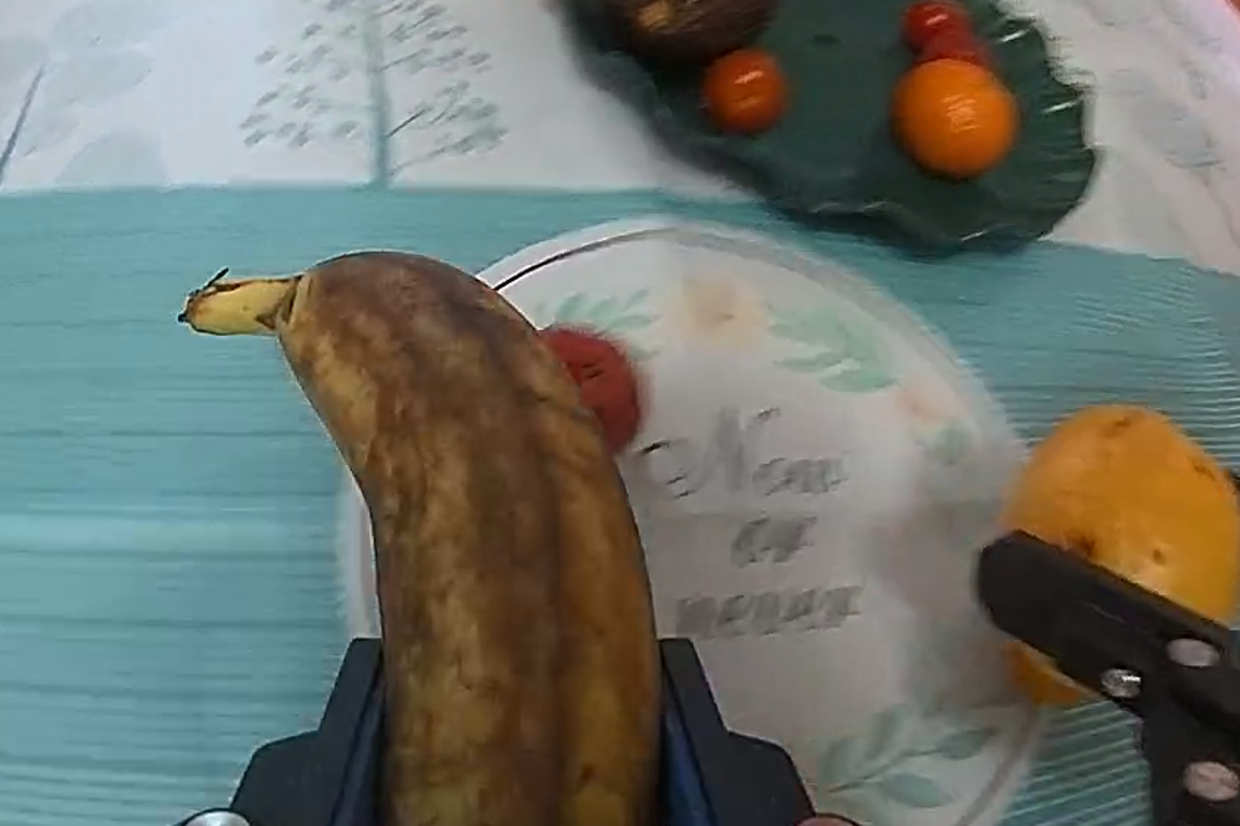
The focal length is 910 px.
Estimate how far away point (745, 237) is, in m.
0.276
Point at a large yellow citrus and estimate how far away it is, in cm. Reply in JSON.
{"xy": [1112, 486], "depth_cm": 13.2}
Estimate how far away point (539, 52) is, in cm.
30.8
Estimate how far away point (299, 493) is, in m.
0.215
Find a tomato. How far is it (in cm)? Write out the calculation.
Location: (604, 354)
Opposite edges: (573, 327), (638, 431)
Size in pixels = √((638 − 573)² + (431 − 327)²) = 123 px
Actual size ≈ 2.9 cm
Distance from the camera = focal length × actual size / size in pixels = 910 × 2.9 / 123 = 21.5 cm
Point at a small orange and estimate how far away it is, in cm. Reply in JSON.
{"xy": [956, 115], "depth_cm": 27.9}
